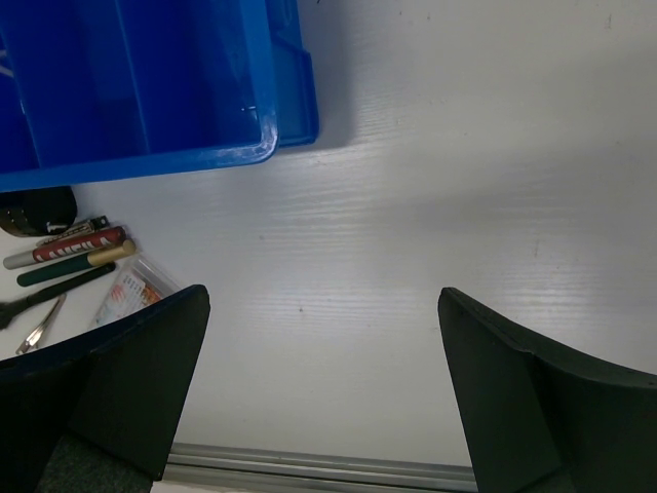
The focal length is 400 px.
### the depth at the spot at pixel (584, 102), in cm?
About 22.3 cm.

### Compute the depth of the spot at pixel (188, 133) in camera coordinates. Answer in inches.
10.7 in.

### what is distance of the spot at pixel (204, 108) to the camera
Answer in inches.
11.0 in or so.

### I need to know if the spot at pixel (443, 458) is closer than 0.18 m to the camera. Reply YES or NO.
NO

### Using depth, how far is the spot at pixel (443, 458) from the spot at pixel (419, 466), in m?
Approximately 0.022 m.

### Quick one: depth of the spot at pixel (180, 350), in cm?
Maybe 12.5 cm.

